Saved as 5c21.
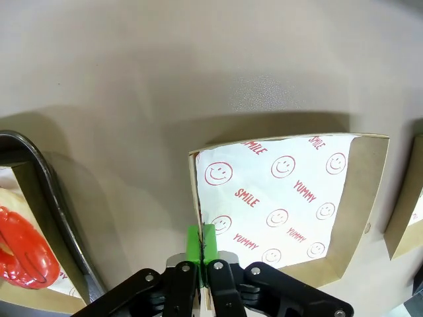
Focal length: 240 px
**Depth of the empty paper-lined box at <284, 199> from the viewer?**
Its depth is about 17.2 cm.

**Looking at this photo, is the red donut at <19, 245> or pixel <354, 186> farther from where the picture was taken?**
I'd go with pixel <354, 186>.

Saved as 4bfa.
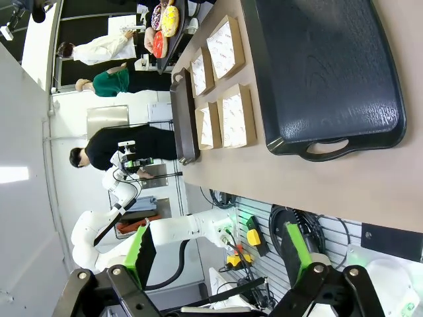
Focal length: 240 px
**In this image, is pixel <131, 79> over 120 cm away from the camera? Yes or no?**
Yes

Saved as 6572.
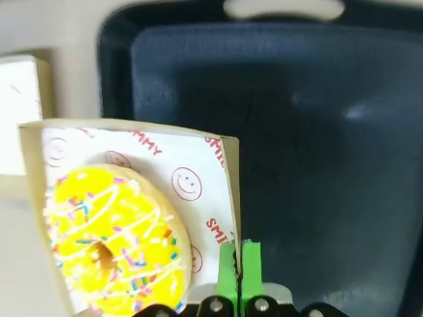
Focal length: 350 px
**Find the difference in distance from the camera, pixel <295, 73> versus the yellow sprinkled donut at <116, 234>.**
It's 9.2 cm deeper.

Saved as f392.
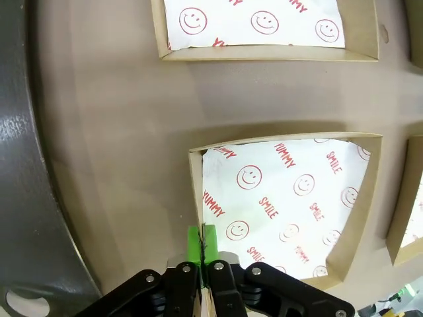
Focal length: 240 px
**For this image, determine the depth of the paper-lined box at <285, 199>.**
It's 16.4 cm away.

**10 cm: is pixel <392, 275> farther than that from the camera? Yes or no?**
Yes

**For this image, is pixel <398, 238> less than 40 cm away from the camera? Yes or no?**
Yes

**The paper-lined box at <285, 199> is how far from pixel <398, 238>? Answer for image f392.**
roughly 14.7 cm

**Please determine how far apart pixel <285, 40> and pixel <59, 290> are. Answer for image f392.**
That's roughly 30.4 cm.

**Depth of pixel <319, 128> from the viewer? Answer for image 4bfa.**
Approximately 35.7 cm.

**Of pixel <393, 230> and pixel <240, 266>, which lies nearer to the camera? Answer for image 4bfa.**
Pixel <393, 230> is closer to the camera.

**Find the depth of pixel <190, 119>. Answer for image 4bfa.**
91.4 cm from the camera.

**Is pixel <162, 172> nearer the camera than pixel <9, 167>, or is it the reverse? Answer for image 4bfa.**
Looks like pixel <9, 167>.

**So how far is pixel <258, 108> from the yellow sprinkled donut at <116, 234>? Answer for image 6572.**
My estimate is 15.3 cm.

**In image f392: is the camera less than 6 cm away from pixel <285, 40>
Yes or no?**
No

